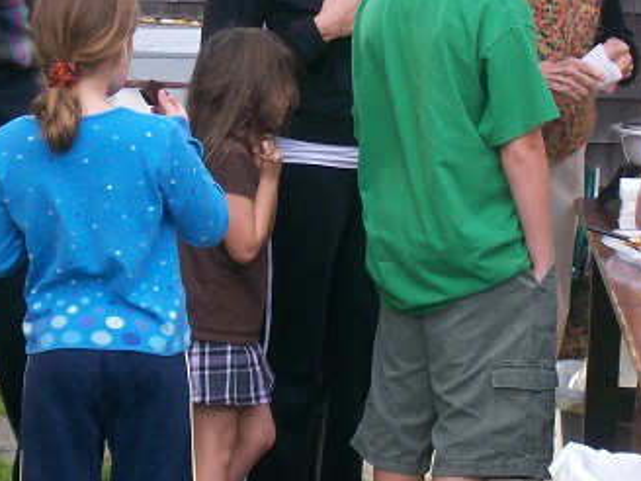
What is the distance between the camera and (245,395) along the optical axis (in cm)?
397

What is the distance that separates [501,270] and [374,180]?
32 cm

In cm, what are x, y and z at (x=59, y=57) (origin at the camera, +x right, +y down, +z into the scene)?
(-44, -31, 319)

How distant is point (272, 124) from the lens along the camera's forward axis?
384 centimetres

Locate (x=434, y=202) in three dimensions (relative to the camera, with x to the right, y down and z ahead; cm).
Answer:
(22, -7, 365)

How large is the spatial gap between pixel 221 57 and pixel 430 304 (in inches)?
26.1

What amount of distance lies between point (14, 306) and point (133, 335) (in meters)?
1.33

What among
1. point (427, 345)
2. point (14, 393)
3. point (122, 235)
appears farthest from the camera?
point (14, 393)

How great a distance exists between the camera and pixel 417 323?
383 centimetres

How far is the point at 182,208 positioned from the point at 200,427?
2.91 feet

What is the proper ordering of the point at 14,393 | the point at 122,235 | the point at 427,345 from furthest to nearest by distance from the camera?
the point at 14,393 → the point at 427,345 → the point at 122,235

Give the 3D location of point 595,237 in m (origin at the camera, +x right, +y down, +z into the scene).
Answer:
(0.60, -0.01, 4.06)

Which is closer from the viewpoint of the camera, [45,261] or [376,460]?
[45,261]

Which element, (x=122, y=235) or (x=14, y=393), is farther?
(x=14, y=393)

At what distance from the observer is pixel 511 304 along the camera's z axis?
3701 millimetres

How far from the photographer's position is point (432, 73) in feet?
11.8

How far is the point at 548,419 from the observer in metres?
3.76

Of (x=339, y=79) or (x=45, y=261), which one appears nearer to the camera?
(x=45, y=261)

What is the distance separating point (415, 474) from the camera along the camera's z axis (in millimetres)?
3898

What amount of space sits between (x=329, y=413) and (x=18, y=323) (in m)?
0.77

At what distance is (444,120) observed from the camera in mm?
3608

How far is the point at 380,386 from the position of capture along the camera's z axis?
393 cm

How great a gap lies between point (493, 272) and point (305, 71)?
721mm
